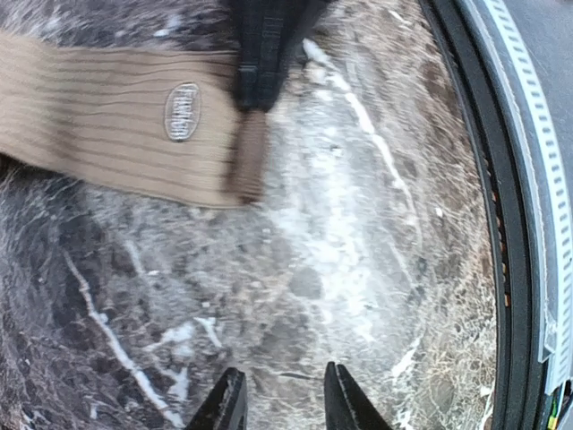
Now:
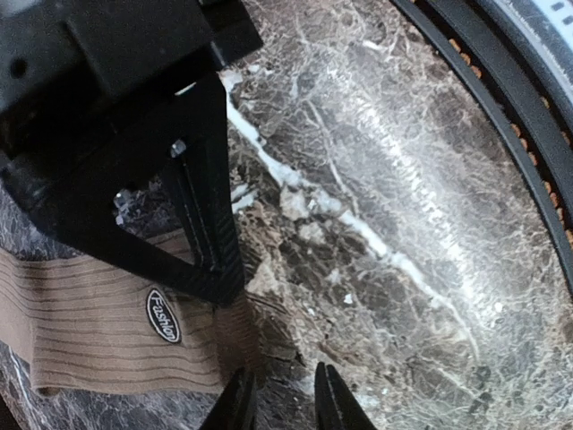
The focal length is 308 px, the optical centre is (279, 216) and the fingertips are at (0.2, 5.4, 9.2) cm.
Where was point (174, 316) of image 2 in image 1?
[199, 111]
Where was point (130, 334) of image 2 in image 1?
[132, 118]
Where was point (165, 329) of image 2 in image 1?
[176, 122]
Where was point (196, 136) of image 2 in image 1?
out of view
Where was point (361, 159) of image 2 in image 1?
[369, 69]
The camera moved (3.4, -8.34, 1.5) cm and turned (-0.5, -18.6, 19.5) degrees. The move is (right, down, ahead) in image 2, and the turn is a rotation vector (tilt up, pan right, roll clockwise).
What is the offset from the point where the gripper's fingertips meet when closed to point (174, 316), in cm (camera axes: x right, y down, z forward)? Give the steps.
In image 1: (199, 111)
Lens distortion: large, but it has little effect on this depth
With the camera's turn undone = (199, 111) rotated by (0.5, 18.6, -19.5) degrees = (269, 128)
Parallax in y = 128 - 316 = -188 px
Pixels from centre = 128 - 216 = -88 px
Depth = (focal length * move down - pixels from centre * move ahead) / parallax = (308 * (-8.34) - (-88) * 1.5) / (-188) = (-2568.72 - (-132)) / (-188) = -2436.72 / (-188) = 13.0 cm
Right of the camera ~ -4.8 cm
Down from the camera ~ 4.6 cm
From the fingertips = (right, down, depth) - fingertips = (-4.8, 4.6, 13.0) - (0.2, 5.4, 9.2) = (-5.0, -0.8, 3.8) cm
Between the fingers? no
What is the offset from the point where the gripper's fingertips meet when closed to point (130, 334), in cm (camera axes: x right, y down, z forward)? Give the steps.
In image 1: (132, 118)
Lens distortion: too large to triangulate
Depth ~ 12.9 cm
Right of the camera ~ -7.2 cm
Down from the camera ~ 5.7 cm
From the fingertips = (right, down, depth) - fingertips = (-7.2, 5.7, 12.9) - (0.2, 5.4, 9.2) = (-7.4, 0.3, 3.7) cm
Between the fingers? no
